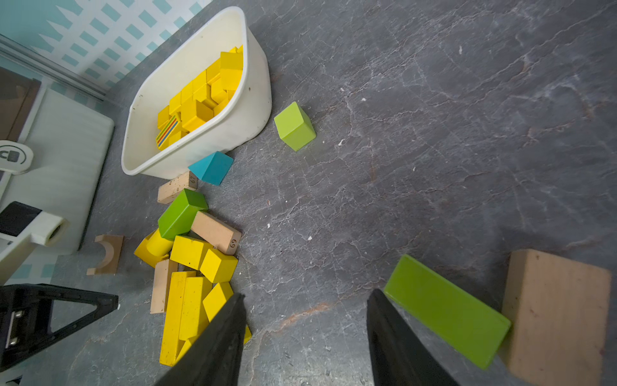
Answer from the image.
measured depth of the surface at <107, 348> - 32.6 centimetres
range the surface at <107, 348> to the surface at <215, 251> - 26.8 centimetres
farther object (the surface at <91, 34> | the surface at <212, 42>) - the surface at <91, 34>
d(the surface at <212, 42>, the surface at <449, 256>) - 38.2 centimetres
